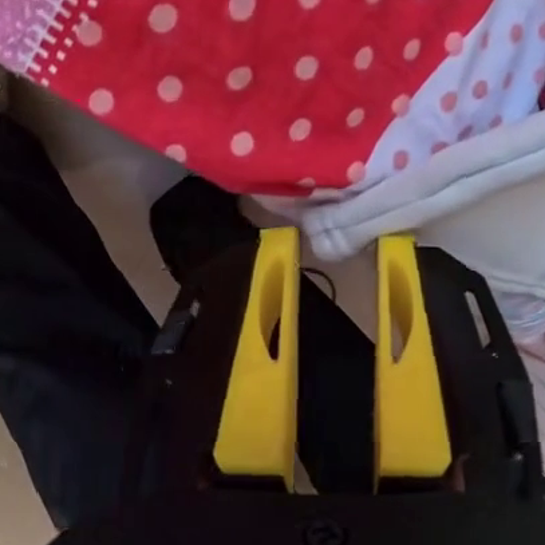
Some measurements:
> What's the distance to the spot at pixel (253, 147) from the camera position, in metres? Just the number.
0.115
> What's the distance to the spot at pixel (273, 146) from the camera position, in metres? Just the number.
0.116
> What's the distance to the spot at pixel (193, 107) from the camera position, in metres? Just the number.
0.102
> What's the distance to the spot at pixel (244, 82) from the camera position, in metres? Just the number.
0.098
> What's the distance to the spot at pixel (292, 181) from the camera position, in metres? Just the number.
0.125
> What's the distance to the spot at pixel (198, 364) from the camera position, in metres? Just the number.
0.083
